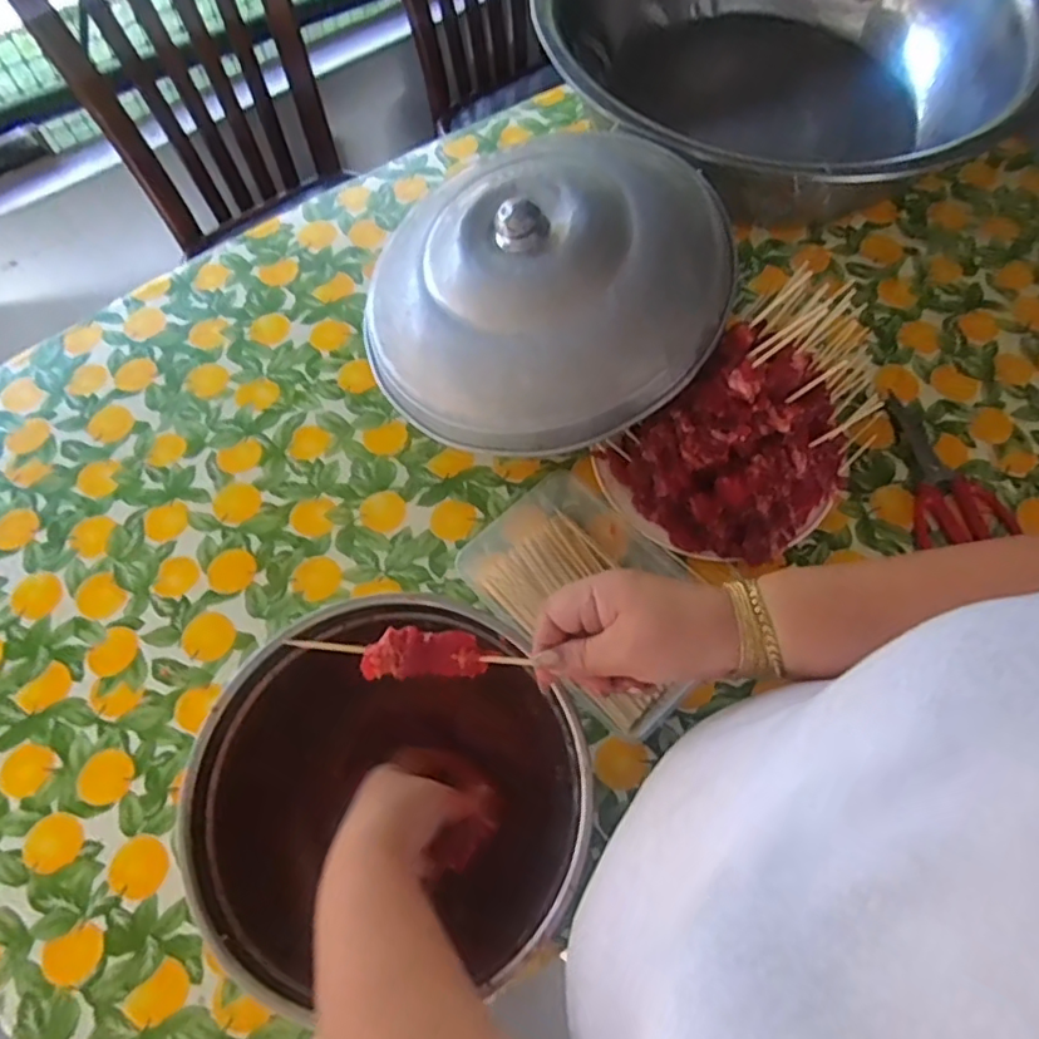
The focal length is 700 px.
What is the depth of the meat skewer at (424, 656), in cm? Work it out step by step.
Opposite edges: (285, 643), (533, 666)
Physical span ~ 15.6 cm
Span in pixels = sqrt((533 - 285)**2 + (666 - 643)**2) = 249 px
Depth = focal length * physical span / span in pixels = 700 * 15.6 / 249 = 43.9 cm
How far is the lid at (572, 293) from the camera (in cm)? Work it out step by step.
Opposite edges: (367, 293), (734, 293)
Physical span ~ 34.7 cm
Span in pixels = 734 - 367 = 367 px
Depth = focal length * physical span / span in pixels = 700 * 34.7 / 367 = 66.2 cm
